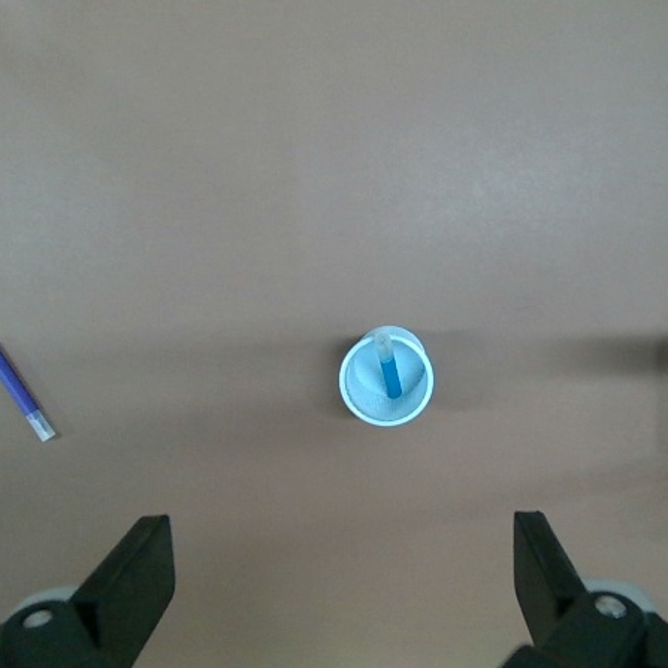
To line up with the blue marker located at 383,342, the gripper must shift right.
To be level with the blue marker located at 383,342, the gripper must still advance 39 centimeters.
